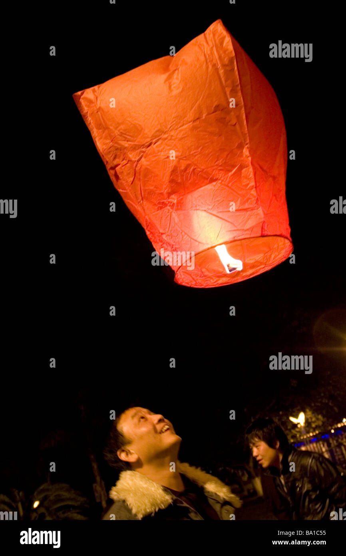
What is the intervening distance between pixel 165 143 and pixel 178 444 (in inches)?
81.4

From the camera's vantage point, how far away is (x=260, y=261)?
8.13 ft

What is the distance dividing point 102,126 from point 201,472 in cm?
246

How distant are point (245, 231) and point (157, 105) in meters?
0.67

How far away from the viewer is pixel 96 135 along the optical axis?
213 cm

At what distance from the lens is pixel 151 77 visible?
199 cm

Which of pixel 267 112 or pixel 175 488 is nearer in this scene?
pixel 267 112

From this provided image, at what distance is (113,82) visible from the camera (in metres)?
2.10

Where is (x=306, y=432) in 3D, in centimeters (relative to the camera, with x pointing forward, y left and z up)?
(767, -230, -266)

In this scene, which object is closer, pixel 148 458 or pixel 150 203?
pixel 150 203

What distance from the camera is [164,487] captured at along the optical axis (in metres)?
2.80

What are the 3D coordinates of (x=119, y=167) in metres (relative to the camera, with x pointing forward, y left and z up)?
(2.09, 0.25, 0.52)

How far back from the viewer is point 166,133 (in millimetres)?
1915

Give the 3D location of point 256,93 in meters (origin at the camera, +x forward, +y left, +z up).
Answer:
(1.96, -0.37, 0.81)

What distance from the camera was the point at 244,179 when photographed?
1867 mm

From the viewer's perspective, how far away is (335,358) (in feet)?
24.2

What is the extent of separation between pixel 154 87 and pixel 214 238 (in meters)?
0.72

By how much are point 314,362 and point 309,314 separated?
860mm

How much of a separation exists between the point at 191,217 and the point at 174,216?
0.28ft

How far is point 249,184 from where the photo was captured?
1.86 meters

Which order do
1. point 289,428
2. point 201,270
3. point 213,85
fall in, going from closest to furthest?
point 213,85 < point 201,270 < point 289,428

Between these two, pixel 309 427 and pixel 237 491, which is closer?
pixel 237 491

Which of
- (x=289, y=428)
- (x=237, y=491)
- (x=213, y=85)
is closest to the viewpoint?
(x=213, y=85)
